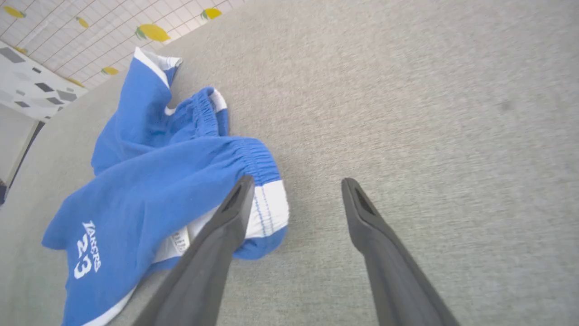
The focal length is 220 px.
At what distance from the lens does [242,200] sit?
90mm

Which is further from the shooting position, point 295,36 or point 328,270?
point 295,36

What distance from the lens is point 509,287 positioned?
109 millimetres

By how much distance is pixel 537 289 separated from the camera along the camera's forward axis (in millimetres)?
104

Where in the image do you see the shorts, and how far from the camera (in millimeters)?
(158, 182), 186 millimeters

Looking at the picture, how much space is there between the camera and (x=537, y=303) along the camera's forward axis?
0.337 feet

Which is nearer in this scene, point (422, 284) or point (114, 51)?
point (422, 284)

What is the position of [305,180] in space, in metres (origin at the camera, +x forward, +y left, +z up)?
(0.170, -0.013, -0.013)

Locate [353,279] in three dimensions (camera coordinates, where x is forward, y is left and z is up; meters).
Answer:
(0.138, -0.040, -0.072)

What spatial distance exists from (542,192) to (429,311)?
126mm

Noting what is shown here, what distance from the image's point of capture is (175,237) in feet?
0.60

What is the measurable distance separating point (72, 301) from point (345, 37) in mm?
378

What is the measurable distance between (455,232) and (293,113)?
0.463ft

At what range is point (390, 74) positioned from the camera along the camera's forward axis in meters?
0.17

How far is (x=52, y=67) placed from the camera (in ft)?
3.10

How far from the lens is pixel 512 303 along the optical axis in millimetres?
107

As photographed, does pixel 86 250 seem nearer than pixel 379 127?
No

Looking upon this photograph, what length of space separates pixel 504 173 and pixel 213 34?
0.35 meters
